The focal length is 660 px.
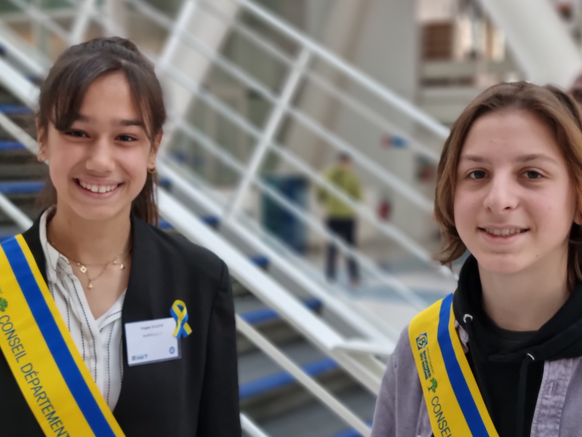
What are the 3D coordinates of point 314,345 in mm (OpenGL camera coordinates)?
(99, -542, -2812)

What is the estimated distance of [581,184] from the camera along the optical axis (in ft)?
2.96

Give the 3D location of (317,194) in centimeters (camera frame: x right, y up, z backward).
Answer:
(30, 26, -738)

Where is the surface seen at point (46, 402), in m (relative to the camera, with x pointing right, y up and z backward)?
(-0.36, -0.27, -0.97)

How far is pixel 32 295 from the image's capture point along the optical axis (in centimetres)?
101

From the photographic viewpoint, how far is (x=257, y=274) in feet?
7.32

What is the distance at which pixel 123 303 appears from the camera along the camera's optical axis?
1.03 metres

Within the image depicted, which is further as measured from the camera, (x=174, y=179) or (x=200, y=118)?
(x=200, y=118)

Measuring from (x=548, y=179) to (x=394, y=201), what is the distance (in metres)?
9.64

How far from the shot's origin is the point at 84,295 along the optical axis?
1039 millimetres

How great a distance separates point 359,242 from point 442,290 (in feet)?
10.8

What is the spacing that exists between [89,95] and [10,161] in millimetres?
1901

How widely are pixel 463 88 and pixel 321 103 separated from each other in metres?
2.18

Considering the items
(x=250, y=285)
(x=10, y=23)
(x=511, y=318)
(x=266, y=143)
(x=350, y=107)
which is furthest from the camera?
(x=350, y=107)

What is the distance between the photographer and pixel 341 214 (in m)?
6.37

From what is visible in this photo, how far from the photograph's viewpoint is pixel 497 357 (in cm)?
95

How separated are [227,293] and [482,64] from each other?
9596 mm

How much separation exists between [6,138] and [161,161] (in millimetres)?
713

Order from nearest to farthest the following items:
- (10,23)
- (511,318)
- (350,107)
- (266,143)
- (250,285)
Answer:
(511,318) < (250,285) < (266,143) < (10,23) < (350,107)

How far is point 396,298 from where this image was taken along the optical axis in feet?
20.9

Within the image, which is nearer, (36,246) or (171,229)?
(36,246)

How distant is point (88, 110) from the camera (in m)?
0.97

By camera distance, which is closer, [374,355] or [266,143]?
[374,355]
